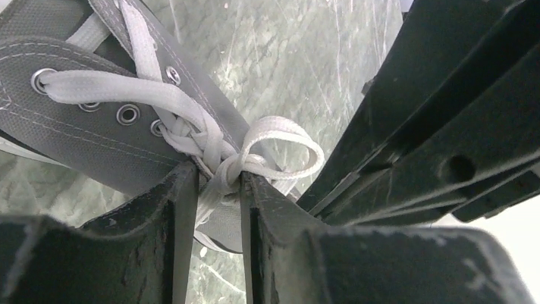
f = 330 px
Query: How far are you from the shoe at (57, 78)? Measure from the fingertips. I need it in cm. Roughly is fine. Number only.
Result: 7
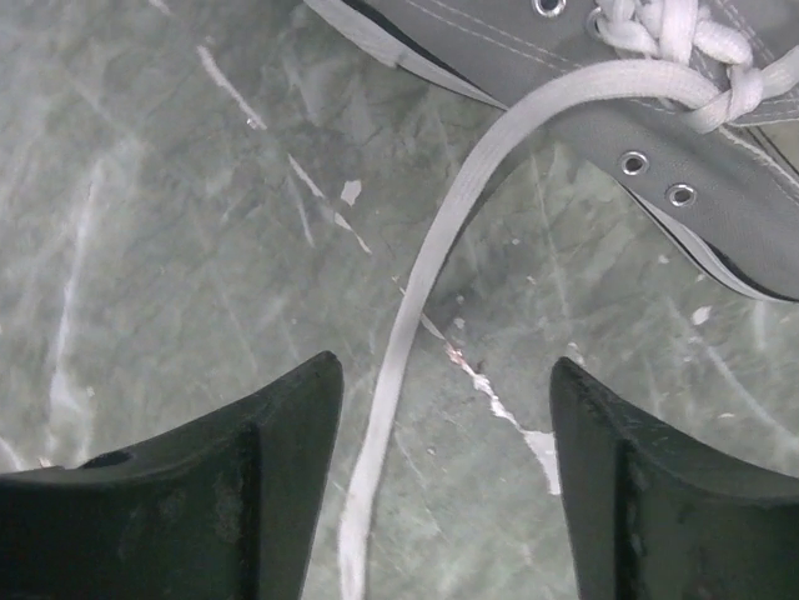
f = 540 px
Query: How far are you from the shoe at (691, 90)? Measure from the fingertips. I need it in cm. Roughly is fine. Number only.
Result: 9
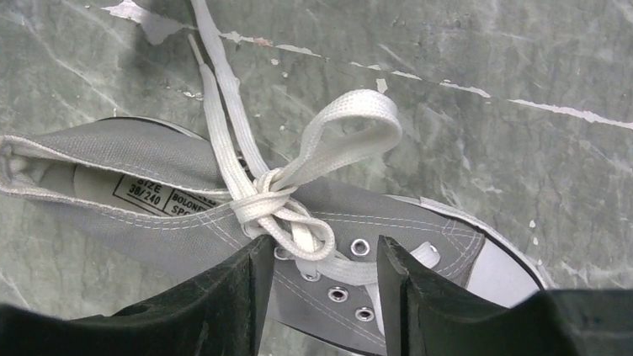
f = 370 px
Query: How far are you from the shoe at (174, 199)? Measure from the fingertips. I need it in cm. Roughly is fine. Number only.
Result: 6
